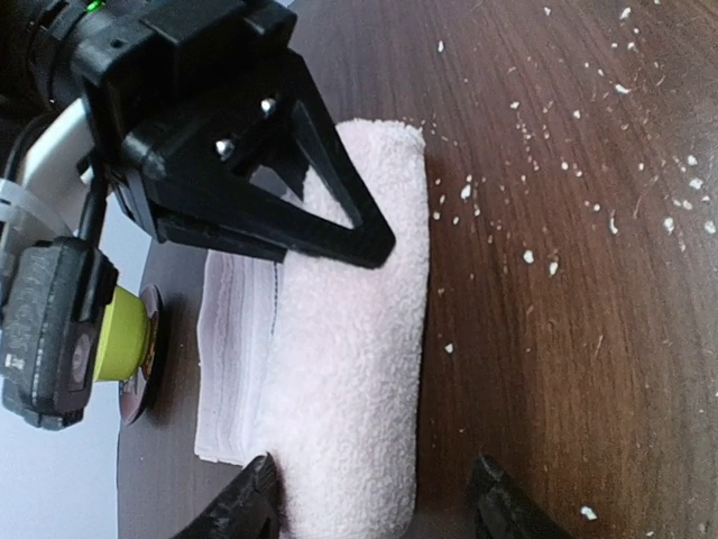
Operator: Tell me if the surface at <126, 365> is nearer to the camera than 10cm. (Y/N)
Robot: N
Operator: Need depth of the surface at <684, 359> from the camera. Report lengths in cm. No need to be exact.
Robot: 8cm, roughly.
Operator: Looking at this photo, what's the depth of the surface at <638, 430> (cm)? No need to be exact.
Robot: The surface at <638, 430> sits about 8cm away.
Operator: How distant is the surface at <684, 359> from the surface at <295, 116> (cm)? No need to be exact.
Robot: I'd say 14cm.
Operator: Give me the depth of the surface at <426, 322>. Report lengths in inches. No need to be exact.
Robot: That's 5in.
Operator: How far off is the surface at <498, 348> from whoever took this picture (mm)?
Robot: Roughly 117mm from the viewpoint.
